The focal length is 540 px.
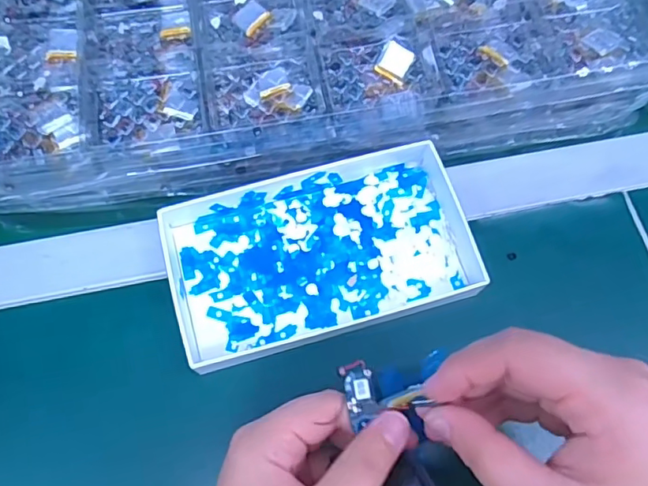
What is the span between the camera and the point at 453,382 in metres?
0.208

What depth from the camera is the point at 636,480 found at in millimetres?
178

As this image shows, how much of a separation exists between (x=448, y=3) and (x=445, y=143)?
0.096 meters

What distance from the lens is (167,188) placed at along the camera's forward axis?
346mm

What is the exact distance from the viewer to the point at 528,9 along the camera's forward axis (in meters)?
0.360

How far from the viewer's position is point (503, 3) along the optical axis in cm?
36.6

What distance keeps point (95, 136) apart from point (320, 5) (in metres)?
0.171

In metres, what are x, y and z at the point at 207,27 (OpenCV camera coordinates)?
(-0.076, -0.141, 0.356)

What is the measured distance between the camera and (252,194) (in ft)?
1.117

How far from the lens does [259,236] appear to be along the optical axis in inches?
13.44

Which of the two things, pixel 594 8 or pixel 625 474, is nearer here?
pixel 625 474

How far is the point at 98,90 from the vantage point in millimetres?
330

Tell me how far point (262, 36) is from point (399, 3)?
0.310 feet

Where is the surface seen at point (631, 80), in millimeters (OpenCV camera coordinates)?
(193, -102, 345)

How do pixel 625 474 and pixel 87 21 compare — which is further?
pixel 87 21

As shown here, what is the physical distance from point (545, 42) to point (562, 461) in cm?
26.3

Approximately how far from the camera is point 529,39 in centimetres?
35.0

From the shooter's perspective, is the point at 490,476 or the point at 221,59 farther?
the point at 221,59

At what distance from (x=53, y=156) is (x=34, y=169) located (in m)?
0.013

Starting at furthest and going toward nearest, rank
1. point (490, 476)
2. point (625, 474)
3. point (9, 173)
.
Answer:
point (9, 173) > point (490, 476) > point (625, 474)

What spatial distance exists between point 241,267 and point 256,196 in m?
0.045

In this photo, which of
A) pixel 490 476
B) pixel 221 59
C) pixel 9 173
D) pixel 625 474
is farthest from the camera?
pixel 221 59

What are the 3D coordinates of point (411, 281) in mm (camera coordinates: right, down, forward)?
(54, 24, 334)
